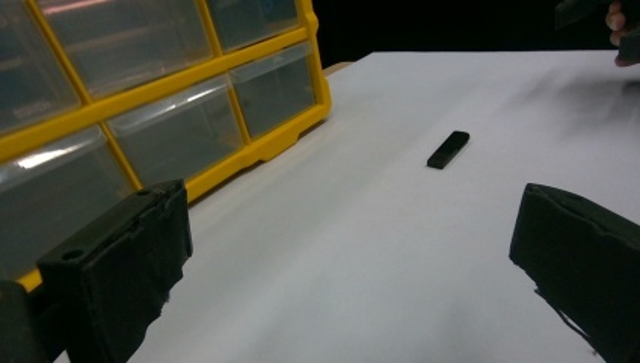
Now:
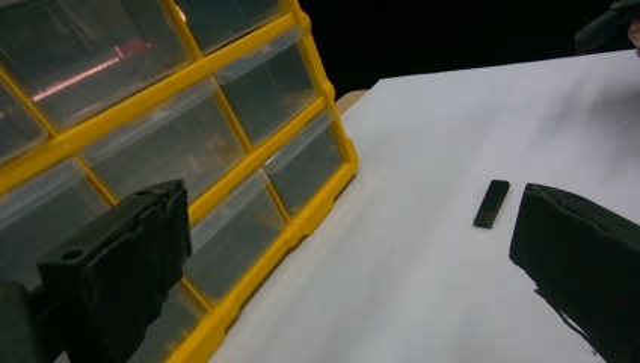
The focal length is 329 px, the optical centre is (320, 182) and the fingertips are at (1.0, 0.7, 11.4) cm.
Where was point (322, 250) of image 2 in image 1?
[276, 174]
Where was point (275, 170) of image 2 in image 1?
[242, 80]
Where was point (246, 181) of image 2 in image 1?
[207, 80]
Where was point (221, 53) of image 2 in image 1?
out of view
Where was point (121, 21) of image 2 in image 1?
out of view
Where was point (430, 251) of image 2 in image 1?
[380, 183]
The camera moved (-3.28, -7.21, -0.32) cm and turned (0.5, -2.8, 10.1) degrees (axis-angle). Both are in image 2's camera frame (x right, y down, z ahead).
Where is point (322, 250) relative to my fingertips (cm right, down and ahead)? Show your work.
Same point in image 1: (276, 174)
Lens distortion: small
With the camera's turn undone = (276, 174) rotated by (-0.5, 2.8, -10.1) degrees = (292, 183)
Parallax in y = 183 − 250 = -67 px
Pixels from centre = 183 − 182 = 1 px
Depth = (focal length × move down − pixels from centre × move ahead) / parallax = (329 × (-7.21) − 1 × (-0.32)) / (-67) = (-2372.09 − (-0.32)) / (-67) = -2371.77 / (-67) = 35.4 cm
Right of the camera = (x − centre x) × depth / focal length = (322 − 320) × 35.4 / 329 = 0.2 cm
Down from the camera = (y − centre y) × depth / focal length = (250 − 182) × 35.4 / 329 = 7.3 cm
Offset = (right, down, depth) − fingertips = (0.2, 7.3, 35.4) − (1.0, 0.7, 11.4) = (-0.8, 6.6, 24.0) cm
Between the fingers? no
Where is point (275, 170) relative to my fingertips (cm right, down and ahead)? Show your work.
Same point in image 1: (242, 80)
Lens distortion: small
With the camera's turn undone = (242, 80) rotated by (-0.5, 2.8, -10.1) degrees = (243, 98)
Parallax in y = 98 − 170 = -72 px
Pixels from centre = 98 − 182 = -84 px
Depth = (focal length × move down − pixels from centre × move ahead) / parallax = (329 × (-7.21) − (-84) × (-0.32)) / (-72) = (-2372.09 − 26.88) / (-72) = -2398.97 / (-72) = 33.3 cm
Right of the camera = (x − centre x) × depth / focal length = (275 − 320) × 33.3 / 329 = -4.6 cm
Down from the camera = (y − centre y) × depth / focal length = (170 − 182) × 33.3 / 329 = -1.2 cm
Offset = (right, down, depth) − fingertips = (-4.6, -1.2, 33.3) − (1.0, 0.7, 11.4) = (-5.6, -1.9, 21.9) cm
Between the fingers? no
